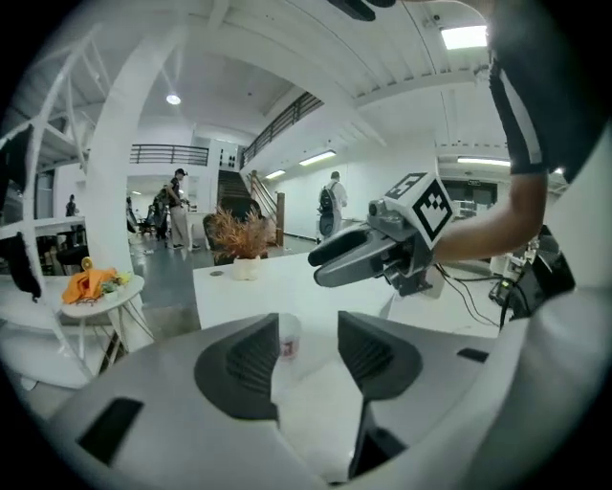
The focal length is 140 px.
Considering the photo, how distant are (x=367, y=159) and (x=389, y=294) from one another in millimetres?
3271

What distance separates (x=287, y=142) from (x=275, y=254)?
2.701m

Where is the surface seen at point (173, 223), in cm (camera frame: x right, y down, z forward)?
(-251.3, -40.6, 215.3)

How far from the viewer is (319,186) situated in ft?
12.749

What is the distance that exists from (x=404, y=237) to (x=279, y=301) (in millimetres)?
356

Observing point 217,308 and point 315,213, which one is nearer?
point 217,308

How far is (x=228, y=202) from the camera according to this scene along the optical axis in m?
0.921

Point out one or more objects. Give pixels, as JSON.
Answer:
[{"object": "container", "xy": [290, 339]}]

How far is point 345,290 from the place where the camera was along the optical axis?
0.486m

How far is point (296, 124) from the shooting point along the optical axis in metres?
2.424

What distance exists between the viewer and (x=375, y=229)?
0.633ft

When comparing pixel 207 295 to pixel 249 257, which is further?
pixel 249 257

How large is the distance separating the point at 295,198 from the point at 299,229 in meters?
1.062

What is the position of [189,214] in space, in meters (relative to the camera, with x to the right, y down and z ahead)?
(-2.147, -0.554, 2.214)

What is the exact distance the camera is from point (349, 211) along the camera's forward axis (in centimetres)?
329.7

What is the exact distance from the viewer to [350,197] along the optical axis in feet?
10.606

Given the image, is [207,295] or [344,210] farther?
[344,210]

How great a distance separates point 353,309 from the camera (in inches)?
14.83
